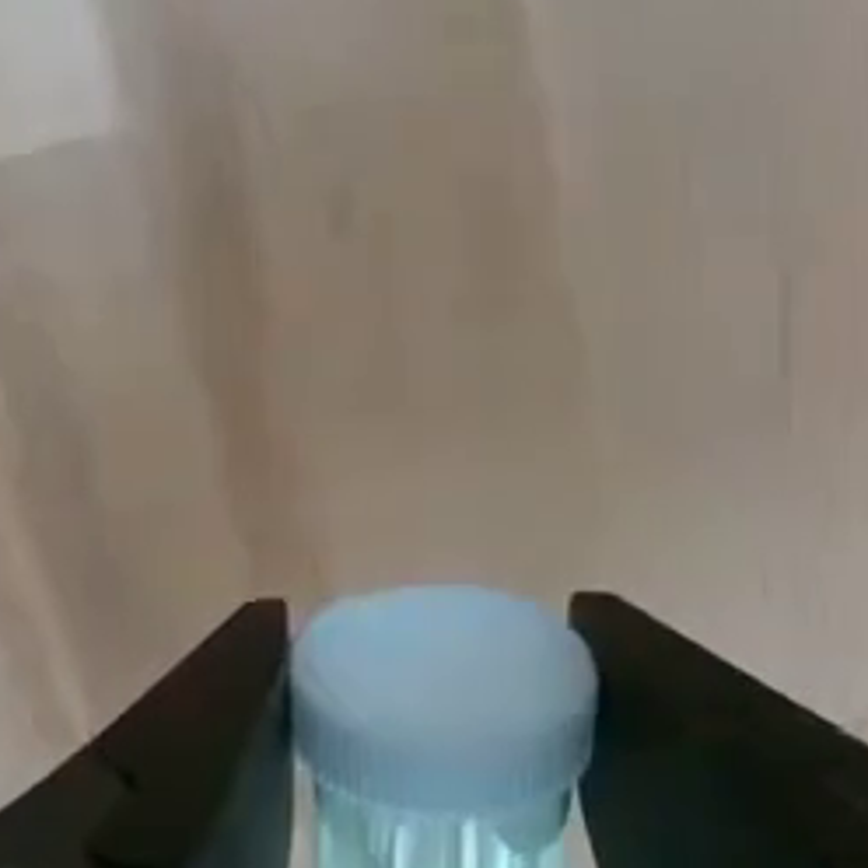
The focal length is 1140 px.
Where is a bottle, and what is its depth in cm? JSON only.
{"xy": [439, 673], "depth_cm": 9.2}
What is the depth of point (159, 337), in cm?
12.6
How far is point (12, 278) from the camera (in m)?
0.12
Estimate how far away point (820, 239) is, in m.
0.12
